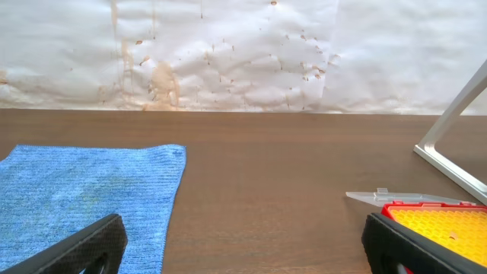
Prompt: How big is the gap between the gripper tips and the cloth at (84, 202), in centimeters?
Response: 31.3 cm

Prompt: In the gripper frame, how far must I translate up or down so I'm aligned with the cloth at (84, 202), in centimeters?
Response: down 14.9 cm

